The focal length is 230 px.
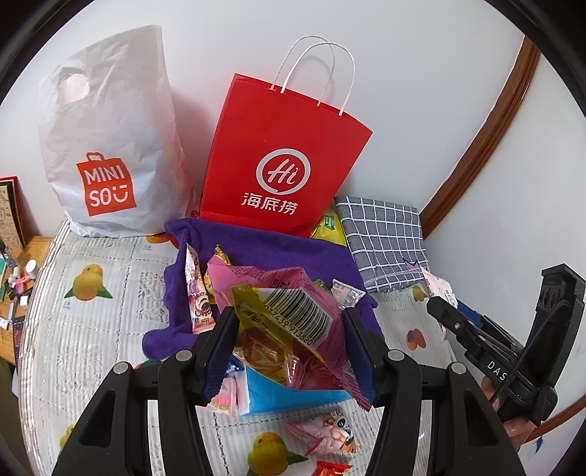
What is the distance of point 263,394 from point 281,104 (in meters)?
0.34

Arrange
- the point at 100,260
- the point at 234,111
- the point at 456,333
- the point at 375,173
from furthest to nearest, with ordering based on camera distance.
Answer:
1. the point at 375,173
2. the point at 100,260
3. the point at 234,111
4. the point at 456,333

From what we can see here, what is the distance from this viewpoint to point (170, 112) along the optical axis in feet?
0.74

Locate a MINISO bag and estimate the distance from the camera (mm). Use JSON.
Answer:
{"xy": [110, 147], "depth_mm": 181}

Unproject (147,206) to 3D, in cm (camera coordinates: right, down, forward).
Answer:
(-20.6, -7.0, 27.4)

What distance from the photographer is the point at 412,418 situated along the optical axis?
41 mm

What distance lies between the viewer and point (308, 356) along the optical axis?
10.6 centimetres

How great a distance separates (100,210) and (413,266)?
2.310 feet

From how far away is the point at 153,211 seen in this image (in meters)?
0.29

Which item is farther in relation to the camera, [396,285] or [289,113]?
[396,285]

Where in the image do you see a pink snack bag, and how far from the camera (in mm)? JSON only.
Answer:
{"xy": [293, 311], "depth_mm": 95}

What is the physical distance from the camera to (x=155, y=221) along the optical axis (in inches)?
12.25

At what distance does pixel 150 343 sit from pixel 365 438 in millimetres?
330

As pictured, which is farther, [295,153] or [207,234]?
[207,234]

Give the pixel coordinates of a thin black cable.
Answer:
(526, 350)

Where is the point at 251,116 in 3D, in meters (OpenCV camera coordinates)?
(-0.049, -0.180, 0.250)

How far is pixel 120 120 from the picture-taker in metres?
0.16

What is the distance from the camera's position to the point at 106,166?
202 mm

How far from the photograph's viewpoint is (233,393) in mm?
213

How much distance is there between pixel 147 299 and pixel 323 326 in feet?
0.90
